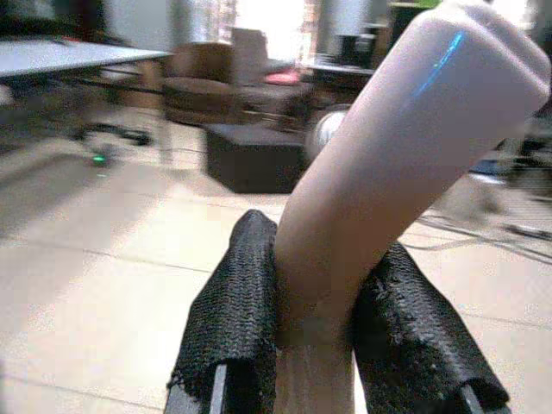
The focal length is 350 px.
Operator: distance from camera to the spot at (305, 205)? I need it in cm. Number only.
Robot: 6.6
Operator: need distance the spot at (529, 101) to the spot at (243, 290)
I need it in cm. Number only.
Robot: 6.0
Operator: Along the viewing direction, how far away is the spot at (355, 147)? I need it in cm. Number only.
Robot: 6.2
Operator: Depth to the spot at (529, 101), please. I need it in cm. Number only.
Robot: 6.1
Operator: how far is the spot at (392, 72) from the spot at (325, 344) in real life
I need it in cm. Number only.
Robot: 5.5
